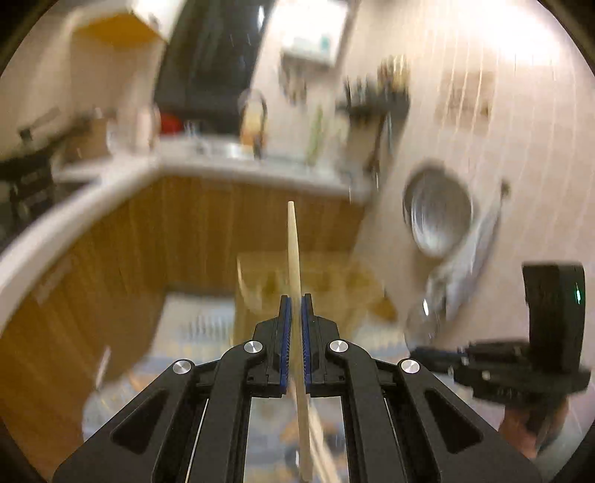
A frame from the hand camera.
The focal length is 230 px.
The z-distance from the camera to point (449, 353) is 6 in.
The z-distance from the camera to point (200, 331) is 12 in.
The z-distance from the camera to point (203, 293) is 50 in.
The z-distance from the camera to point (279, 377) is 3 in.
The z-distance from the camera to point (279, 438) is 8 in.
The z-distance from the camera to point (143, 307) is 32 in.
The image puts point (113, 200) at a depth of 19 in.
